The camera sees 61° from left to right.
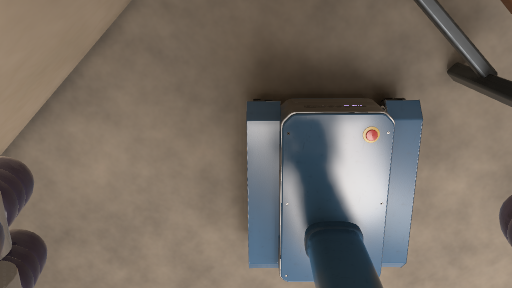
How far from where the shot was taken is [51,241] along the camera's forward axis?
1649 millimetres

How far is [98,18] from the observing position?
1195 millimetres

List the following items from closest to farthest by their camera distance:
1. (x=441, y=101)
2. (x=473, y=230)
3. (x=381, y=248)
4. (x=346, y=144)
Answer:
(x=346, y=144)
(x=381, y=248)
(x=441, y=101)
(x=473, y=230)

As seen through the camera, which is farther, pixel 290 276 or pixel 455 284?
pixel 455 284

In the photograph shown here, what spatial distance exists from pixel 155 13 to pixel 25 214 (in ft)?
2.925

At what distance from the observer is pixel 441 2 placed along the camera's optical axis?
4.468 ft

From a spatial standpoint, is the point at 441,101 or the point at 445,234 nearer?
the point at 441,101

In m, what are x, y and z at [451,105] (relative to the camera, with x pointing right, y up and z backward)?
(0.661, 0.130, -1.471)

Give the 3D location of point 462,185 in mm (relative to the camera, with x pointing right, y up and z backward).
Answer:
(744, -150, -1570)

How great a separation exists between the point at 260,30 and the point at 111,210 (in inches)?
33.26

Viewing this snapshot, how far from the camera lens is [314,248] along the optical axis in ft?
3.981

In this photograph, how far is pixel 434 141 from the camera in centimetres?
151.4

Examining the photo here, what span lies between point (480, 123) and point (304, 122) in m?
0.692

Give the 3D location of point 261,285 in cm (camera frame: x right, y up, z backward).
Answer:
(2.2, -55.7, -171.4)

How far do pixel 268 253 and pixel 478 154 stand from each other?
0.814m

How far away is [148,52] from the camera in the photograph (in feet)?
4.639

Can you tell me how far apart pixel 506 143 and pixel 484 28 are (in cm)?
41.4

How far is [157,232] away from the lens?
1.635m

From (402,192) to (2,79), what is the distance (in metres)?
1.122

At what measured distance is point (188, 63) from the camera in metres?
1.426

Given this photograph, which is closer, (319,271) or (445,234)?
(319,271)

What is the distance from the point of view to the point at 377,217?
1.308 meters

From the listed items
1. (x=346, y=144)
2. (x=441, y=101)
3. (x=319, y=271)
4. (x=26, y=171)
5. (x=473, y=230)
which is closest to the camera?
(x=26, y=171)
